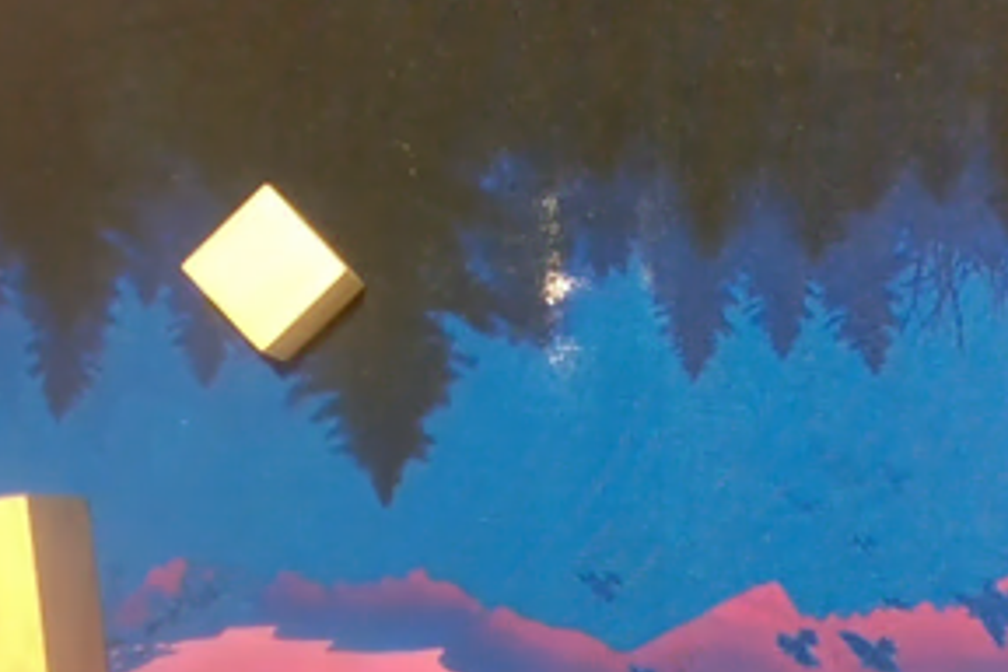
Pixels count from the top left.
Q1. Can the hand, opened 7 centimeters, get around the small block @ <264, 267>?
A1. yes

